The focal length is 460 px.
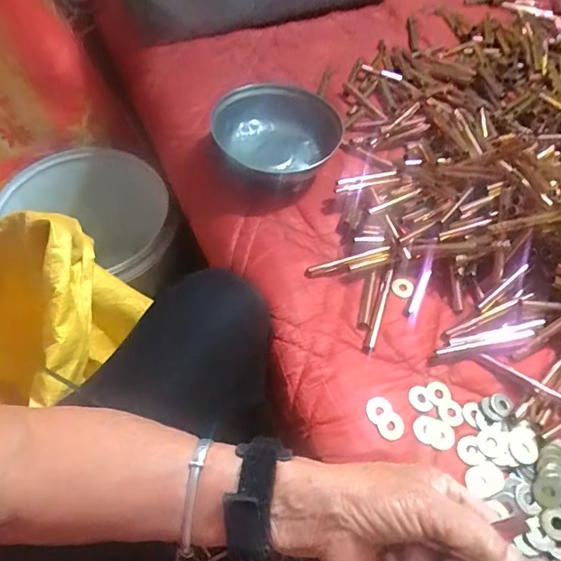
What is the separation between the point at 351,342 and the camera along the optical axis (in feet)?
1.358

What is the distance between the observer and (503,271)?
444 mm

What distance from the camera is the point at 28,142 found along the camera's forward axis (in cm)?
76.1

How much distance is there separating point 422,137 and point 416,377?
0.299 m

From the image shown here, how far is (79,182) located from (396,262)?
0.587 m

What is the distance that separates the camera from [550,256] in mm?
422

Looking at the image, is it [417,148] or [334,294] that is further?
[417,148]

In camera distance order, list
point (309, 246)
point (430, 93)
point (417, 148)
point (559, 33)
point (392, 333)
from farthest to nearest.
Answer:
point (559, 33) > point (430, 93) > point (417, 148) > point (309, 246) > point (392, 333)

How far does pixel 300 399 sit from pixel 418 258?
0.183 m

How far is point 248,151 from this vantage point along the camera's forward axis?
523 millimetres

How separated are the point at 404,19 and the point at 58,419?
2.432 ft

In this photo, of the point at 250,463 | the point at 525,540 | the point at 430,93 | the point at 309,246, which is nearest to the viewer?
the point at 250,463

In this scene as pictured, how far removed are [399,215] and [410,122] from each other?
0.519 feet

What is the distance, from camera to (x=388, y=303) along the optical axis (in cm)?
43.9

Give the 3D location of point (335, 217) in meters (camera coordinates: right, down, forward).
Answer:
(0.058, -0.067, 0.483)

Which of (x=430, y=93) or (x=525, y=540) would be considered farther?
(x=430, y=93)

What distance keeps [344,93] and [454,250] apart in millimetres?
285

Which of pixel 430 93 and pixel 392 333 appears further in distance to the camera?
pixel 430 93

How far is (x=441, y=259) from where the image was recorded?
448mm

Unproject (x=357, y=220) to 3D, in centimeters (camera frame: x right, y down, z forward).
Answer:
(7.9, -6.2, 47.2)

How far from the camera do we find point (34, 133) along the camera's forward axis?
74.6cm

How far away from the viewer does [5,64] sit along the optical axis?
63.2cm

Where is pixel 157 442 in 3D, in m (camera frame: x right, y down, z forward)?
(-0.078, 0.103, 0.291)
